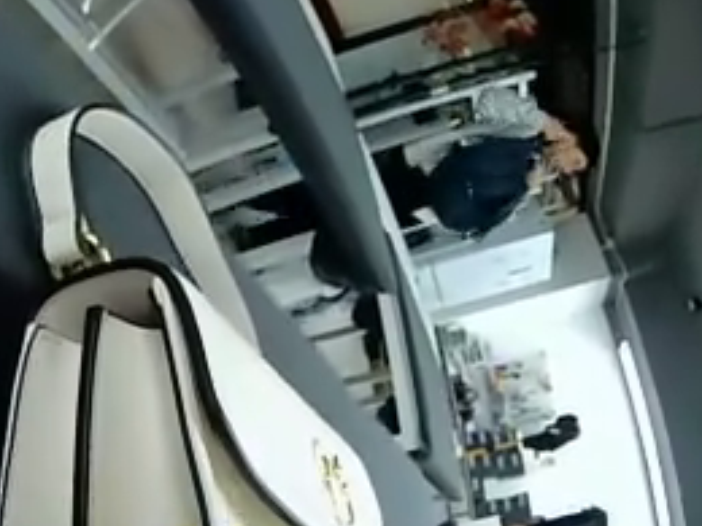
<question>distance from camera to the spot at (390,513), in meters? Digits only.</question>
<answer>0.64</answer>
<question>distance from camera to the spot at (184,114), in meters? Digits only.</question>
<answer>2.01</answer>
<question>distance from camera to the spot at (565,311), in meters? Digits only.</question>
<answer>5.82</answer>
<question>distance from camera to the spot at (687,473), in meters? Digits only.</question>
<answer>4.41</answer>
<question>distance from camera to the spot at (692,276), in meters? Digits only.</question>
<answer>4.77</answer>
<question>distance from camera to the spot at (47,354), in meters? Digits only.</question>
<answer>0.14</answer>
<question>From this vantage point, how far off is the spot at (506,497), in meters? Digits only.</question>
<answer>5.22</answer>
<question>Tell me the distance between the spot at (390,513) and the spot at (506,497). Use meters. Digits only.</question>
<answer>5.21</answer>
